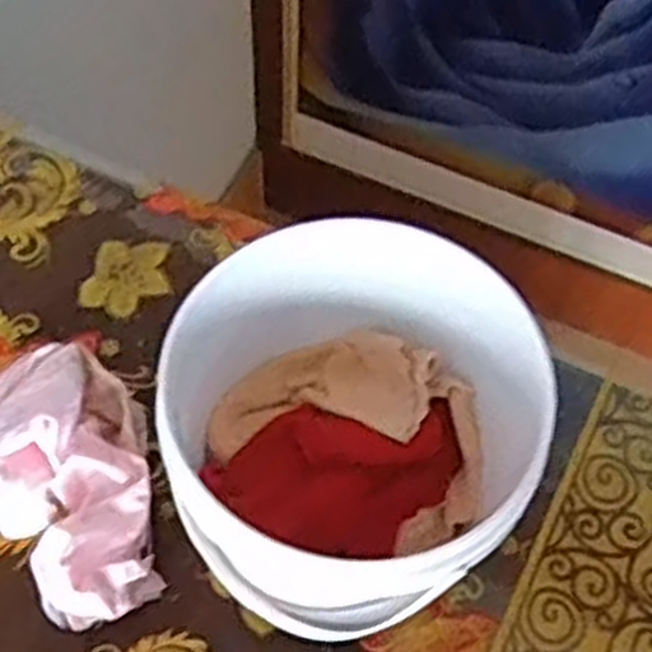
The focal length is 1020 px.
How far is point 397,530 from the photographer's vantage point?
19.80 inches

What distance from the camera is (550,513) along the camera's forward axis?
21.82 inches

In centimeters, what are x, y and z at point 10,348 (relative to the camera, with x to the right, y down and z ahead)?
(-18.4, 1.3, 59.9)

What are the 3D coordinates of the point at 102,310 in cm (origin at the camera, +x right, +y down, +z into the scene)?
(-13.3, -0.9, 61.2)

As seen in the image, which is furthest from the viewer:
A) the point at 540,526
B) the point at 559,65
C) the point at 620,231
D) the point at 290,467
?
the point at 620,231

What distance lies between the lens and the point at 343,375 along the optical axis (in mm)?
522

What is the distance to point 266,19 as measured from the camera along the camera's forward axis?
4.264ft

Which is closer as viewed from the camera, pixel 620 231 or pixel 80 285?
pixel 80 285

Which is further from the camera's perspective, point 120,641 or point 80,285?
point 80,285

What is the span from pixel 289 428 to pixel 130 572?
106 mm

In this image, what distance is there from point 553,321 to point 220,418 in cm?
109.9

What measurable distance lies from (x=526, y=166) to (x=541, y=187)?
3.5 cm

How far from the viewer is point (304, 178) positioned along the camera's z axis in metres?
1.51

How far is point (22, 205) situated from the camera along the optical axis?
653 millimetres

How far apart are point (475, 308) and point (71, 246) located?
0.944ft

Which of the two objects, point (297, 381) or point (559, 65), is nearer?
point (297, 381)

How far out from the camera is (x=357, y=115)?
1.39 metres

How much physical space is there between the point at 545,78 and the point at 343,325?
80.2cm

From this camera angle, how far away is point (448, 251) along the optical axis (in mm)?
456

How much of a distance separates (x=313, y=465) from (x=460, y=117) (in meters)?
0.92

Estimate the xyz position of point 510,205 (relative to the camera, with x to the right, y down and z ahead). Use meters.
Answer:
(0.247, -0.160, 1.388)

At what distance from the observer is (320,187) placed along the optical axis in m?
1.51

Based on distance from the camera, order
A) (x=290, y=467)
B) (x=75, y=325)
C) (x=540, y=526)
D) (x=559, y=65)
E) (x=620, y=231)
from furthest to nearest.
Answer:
1. (x=620, y=231)
2. (x=559, y=65)
3. (x=75, y=325)
4. (x=540, y=526)
5. (x=290, y=467)
